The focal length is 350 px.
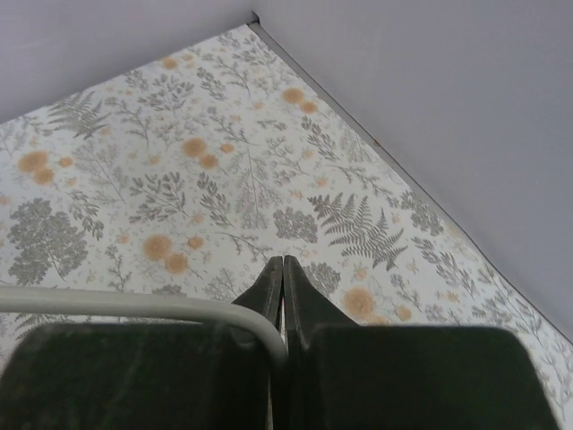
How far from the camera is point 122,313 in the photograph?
2.81 inches

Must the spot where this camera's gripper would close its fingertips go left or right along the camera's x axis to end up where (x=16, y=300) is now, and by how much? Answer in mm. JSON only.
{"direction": "left", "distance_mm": 51}

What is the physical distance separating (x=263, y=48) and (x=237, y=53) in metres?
0.05

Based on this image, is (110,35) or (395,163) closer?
(395,163)

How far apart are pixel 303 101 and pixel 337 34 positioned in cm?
12.2

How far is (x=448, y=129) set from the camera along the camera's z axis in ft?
1.51

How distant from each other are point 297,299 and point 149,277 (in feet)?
1.41

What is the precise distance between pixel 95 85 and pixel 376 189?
1.879 ft

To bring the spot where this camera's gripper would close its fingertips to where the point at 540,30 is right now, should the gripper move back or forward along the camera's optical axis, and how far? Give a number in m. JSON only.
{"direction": "forward", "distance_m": 0.166}

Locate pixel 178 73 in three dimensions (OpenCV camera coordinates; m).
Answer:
(-0.208, -0.278, 0.671)

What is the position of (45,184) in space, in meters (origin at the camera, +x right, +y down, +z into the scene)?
(-0.383, -0.055, 0.552)

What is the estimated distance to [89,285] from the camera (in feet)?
1.55

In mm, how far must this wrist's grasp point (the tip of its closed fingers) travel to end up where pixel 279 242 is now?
350

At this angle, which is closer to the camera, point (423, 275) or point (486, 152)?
point (486, 152)

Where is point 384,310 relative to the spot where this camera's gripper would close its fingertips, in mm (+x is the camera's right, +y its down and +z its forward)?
(127, 98, 301)

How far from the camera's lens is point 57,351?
0.03m

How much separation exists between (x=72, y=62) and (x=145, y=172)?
0.28m

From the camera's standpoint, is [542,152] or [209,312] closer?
[209,312]

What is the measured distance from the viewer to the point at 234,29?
2.416 ft

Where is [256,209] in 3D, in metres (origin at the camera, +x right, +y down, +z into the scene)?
(-0.045, -0.014, 0.525)

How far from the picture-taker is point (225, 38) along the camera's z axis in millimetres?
721

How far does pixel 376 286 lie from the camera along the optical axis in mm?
466

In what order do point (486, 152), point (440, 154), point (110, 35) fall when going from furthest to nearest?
point (110, 35), point (440, 154), point (486, 152)

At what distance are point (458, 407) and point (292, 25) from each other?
0.74 m

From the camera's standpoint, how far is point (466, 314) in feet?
1.46

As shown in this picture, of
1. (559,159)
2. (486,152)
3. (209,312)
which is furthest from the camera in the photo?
(486,152)

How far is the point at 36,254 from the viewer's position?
0.49m
